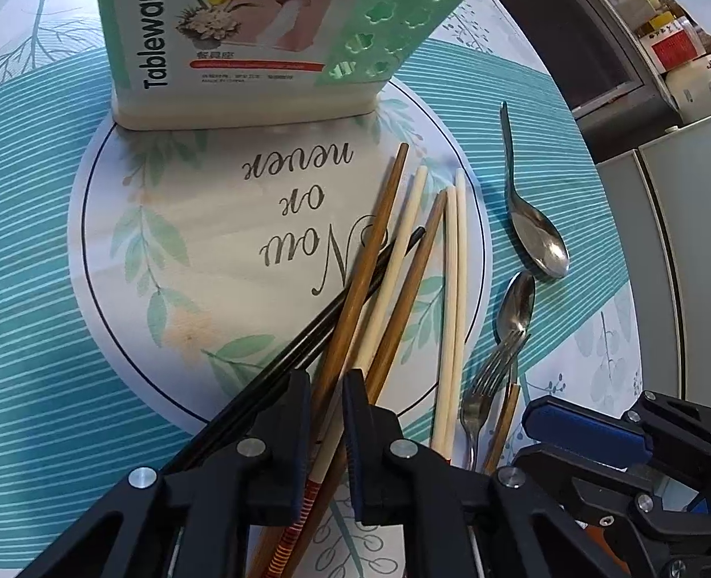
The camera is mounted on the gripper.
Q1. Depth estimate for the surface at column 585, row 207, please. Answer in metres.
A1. 0.263 metres

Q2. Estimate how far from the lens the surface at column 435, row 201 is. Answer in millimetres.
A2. 178 millimetres

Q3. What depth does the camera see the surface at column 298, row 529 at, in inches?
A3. 4.5 inches

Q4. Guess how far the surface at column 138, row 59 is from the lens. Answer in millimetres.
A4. 80 millimetres

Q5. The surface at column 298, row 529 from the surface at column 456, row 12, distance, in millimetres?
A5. 385 millimetres

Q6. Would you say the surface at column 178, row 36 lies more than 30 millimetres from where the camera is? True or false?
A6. true

